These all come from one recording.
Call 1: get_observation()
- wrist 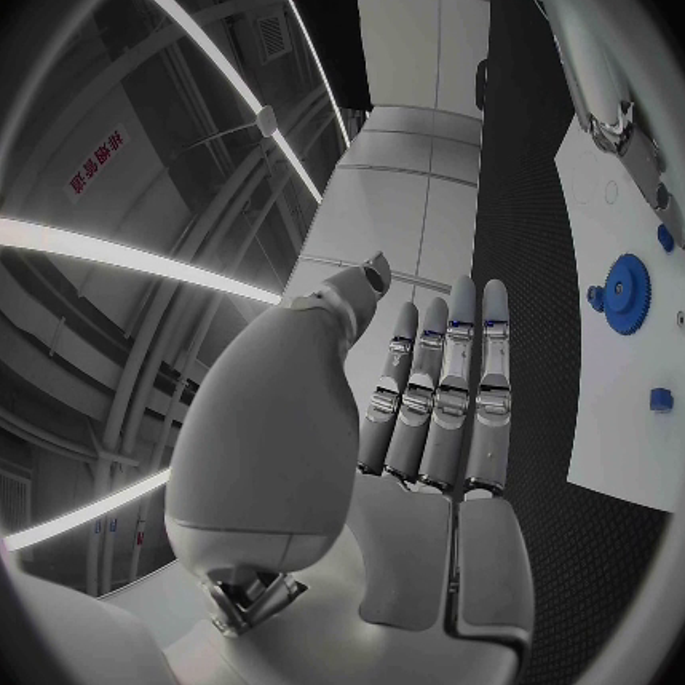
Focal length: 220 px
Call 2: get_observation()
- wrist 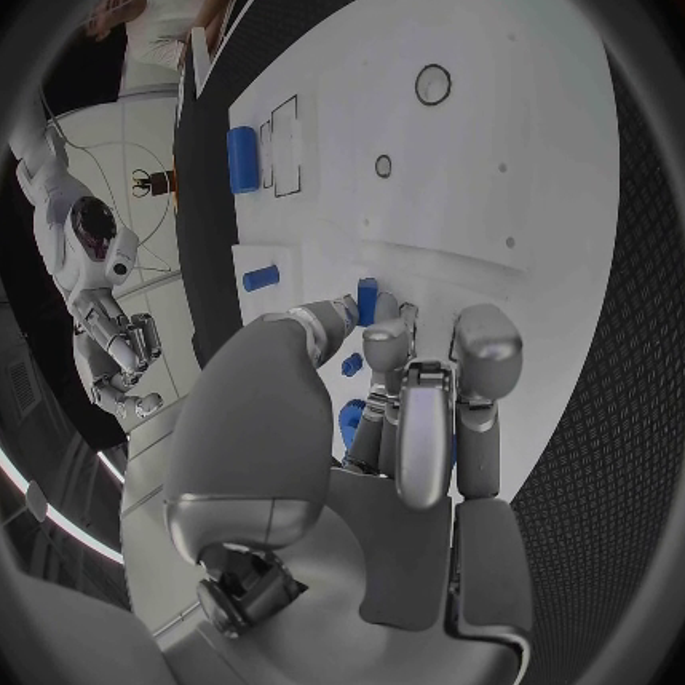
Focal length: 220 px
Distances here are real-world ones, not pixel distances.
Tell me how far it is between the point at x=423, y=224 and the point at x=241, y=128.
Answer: approx. 0.22 m
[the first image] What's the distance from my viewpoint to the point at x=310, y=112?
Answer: approx. 2.30 m
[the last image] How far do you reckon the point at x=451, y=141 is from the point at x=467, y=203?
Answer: approx. 0.03 m
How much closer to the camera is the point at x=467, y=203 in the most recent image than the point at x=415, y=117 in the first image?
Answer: 1.78 m
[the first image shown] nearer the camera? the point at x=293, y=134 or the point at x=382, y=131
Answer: the point at x=382, y=131
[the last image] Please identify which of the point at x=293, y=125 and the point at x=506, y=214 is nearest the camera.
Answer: the point at x=506, y=214
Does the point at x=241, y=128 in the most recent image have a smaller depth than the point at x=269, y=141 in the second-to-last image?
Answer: yes
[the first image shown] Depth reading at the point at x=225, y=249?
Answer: approx. 2.03 m
